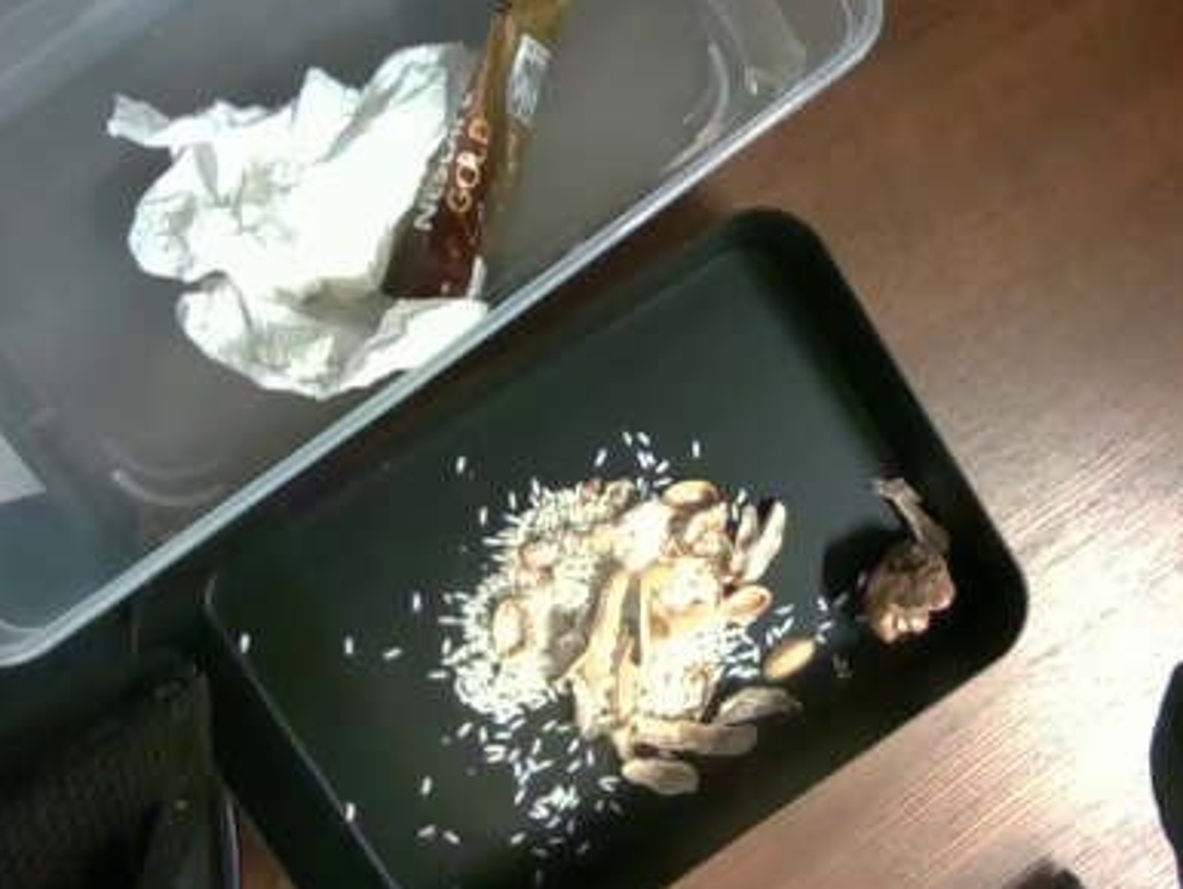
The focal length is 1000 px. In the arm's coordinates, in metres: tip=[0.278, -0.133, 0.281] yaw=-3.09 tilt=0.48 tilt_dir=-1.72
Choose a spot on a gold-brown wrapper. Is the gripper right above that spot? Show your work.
Gold-brown wrapper: at (455, 219)
Going straight down, the gripper lands at: (596, 467)
Offset right in the picture ≈ -0.050 m
Offset up in the picture ≈ 0.087 m
Picture right, in the arm's axes = (cos(yaw), sin(yaw)) = (cos(-3.09), sin(-3.09)) = (-0.999, -0.052)
Picture up, in the arm's axes = (-sin(yaw), cos(yaw)) = (0.052, -0.999)
Move = offset right × picture right + offset up × picture up = -0.050 × (-0.999, -0.052) + 0.087 × (0.052, -0.999) = (0.054, -0.084) m
Target = tip + move = (0.278, -0.133) + (0.054, -0.084) = (0.332, -0.217) m
Distance to move = √(0.054² + (-0.084)²) = 0.100 m
Lined up (within 0.02 m)? 0.100 ≥ 0.02, so no
